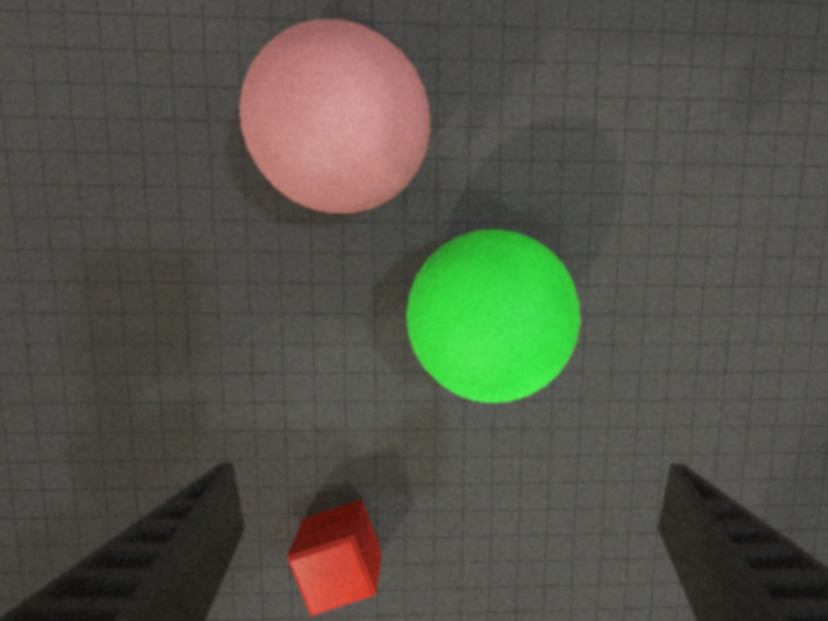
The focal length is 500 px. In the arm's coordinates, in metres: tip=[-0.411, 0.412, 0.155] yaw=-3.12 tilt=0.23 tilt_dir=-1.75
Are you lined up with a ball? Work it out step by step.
Ball: pixel (493, 315)
Going straight down, the gripper lands at: (441, 360)
Error right in the picture ≈ 0.013 m
Error up in the picture ≈ 0.030 m
Picture right, in the arm's axes = (cos(yaw), sin(yaw)) = (cos(-3.12), sin(-3.12)) = (-1.000, -0.022)
Picture up, in the arm's axes = (-sin(yaw), cos(yaw)) = (0.022, -1.000)
Move = error right * picture right + error up * picture up = 0.013 * (-1.000, -0.022) + 0.030 * (0.022, -1.000) = (-0.012, -0.030) m
Target = tip + move = (-0.411, 0.412) + (-0.012, -0.030) = (-0.423, 0.382) m
Length of the move = sqrt((-0.012)^2 + (-0.030)^2) = 0.032 m
Lined up (within 0.02 m)? 0.032 >= 0.02, so no
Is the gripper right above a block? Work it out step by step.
Block: pixel (335, 557)
Going straight down, the gripper lands at: (441, 360)
Error right in the picture ≈ -0.039 m
Error up in the picture ≈ -0.065 m
Picture right, in the arm's axes = (cos(yaw), sin(yaw)) = (cos(-3.12), sin(-3.12)) = (-1.000, -0.022)
Picture up, in the arm's axes = (-sin(yaw), cos(yaw)) = (0.022, -1.000)
Move = error right * picture right + error up * picture up = -0.039 * (-1.000, -0.022) + (-0.065) * (0.022, -1.000) = (0.038, 0.066) m
Target = tip + move = (-0.411, 0.412) + (0.038, 0.066) = (-0.373, 0.478) m
Length of the move = sqrt(0.038^2 + 0.066^2) = 0.076 m
Lined up (within 0.02 m)? 0.076 >= 0.02, so no
